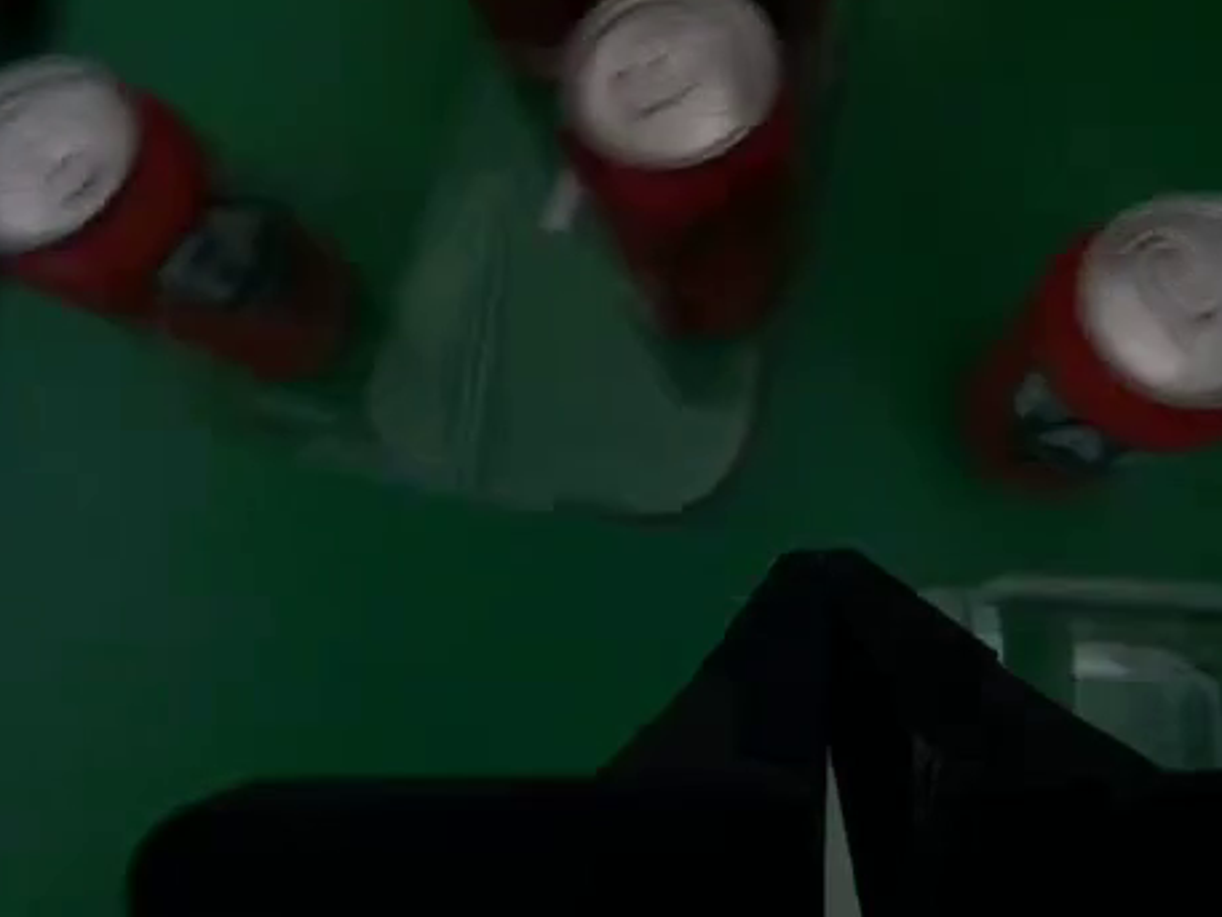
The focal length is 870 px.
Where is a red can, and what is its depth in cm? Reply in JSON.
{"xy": [68, 164], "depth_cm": 23.0}
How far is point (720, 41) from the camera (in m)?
0.22
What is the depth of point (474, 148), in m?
0.36
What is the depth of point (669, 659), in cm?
31.9
